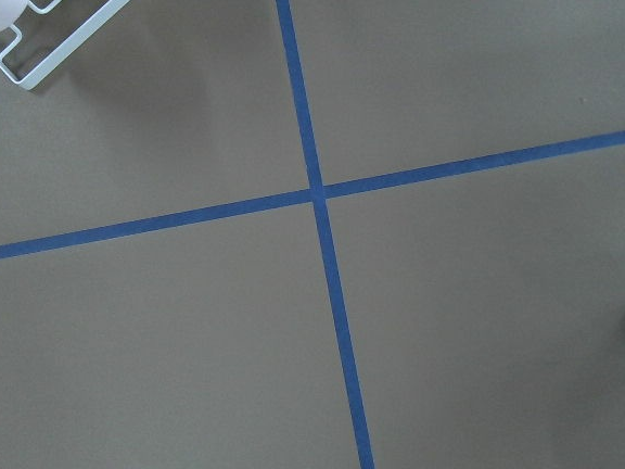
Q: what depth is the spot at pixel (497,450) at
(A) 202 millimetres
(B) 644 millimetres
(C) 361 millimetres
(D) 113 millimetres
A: C
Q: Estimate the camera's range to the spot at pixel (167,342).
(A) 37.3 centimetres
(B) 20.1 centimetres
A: A
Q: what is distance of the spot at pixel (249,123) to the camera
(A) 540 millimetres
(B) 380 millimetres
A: B
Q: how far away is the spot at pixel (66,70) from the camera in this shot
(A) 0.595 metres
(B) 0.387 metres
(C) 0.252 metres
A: B
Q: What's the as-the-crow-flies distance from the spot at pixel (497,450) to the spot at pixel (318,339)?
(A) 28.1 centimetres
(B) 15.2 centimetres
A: B
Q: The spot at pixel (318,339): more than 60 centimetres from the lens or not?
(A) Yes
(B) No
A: B
